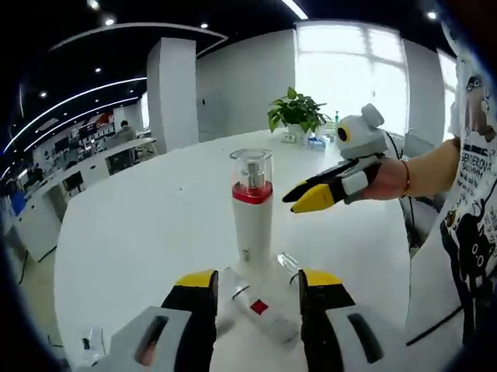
### On the screen, to get to the potted plant, which vertical direction does the small white bottle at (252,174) need to take?
up

### is the small white bottle more than 10cm across
no

### To reach the small white bottle, which is stationary, would the potted plant move closer to the camera or farther from the camera?
closer

